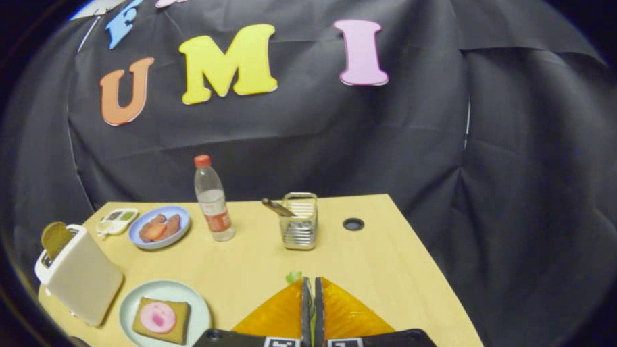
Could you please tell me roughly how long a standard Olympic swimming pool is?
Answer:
A standard Olympic swimming pool is 50 metres long.
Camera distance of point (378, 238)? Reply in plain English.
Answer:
18.5 inches, roughly.
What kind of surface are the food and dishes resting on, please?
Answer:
A light wood-coloured tabletop.
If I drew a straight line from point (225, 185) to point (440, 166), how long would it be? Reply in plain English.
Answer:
Just about 32.2 inches.
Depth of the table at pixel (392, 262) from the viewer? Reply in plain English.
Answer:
It's about 15.2 inches away.
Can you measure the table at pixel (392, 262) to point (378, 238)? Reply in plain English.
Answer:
3.6 inches
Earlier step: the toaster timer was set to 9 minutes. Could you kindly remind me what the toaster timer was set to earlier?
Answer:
The toaster timer was set to 9 minutes.
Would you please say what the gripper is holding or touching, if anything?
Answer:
Something green and leafy-looking shows between the orange fingers, but I can't be sure whether it is being held.
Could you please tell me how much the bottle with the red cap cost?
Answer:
Sorry, the photo can't show that.
